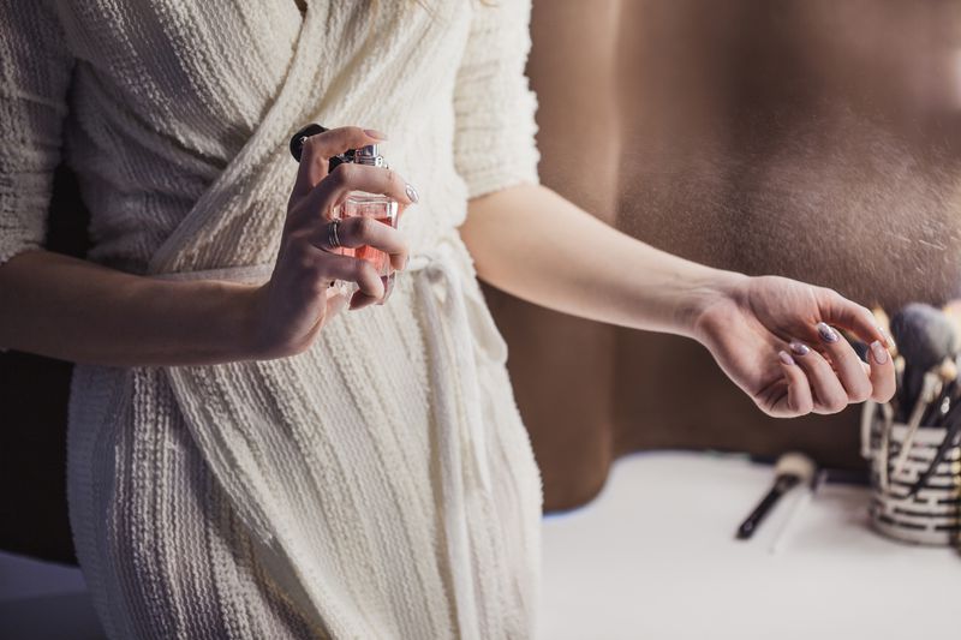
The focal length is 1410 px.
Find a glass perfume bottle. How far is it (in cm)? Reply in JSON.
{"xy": [370, 210], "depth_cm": 126.3}
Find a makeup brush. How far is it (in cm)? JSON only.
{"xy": [921, 406], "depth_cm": 146.5}
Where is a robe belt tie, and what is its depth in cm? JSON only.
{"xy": [449, 393], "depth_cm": 151.5}
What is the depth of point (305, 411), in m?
1.460
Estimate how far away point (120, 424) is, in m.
1.480
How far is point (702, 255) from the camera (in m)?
1.414
